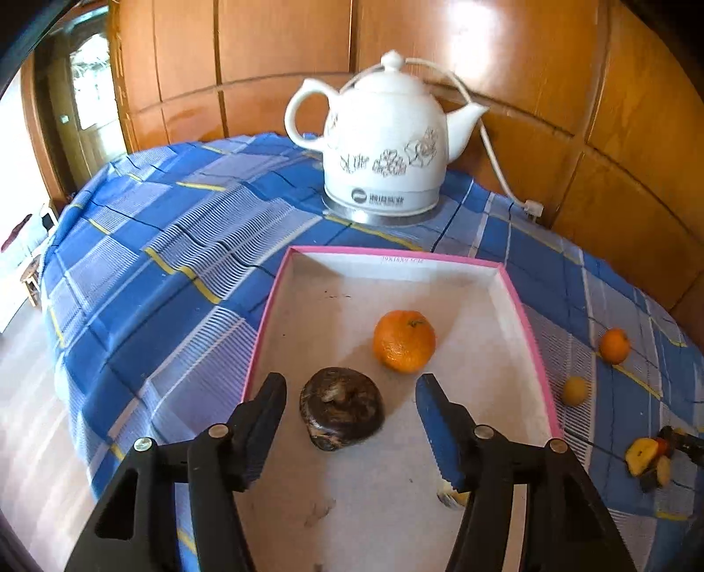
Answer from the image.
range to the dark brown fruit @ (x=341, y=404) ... 14 centimetres.
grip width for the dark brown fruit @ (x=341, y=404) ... 4 centimetres.
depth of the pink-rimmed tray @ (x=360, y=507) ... 12 centimetres.
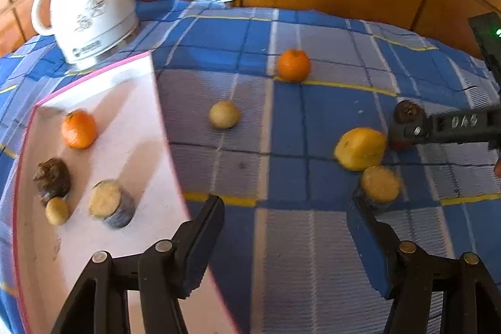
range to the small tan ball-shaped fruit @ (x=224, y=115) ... 20 centimetres.
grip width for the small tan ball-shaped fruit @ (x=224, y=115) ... 3 centimetres.
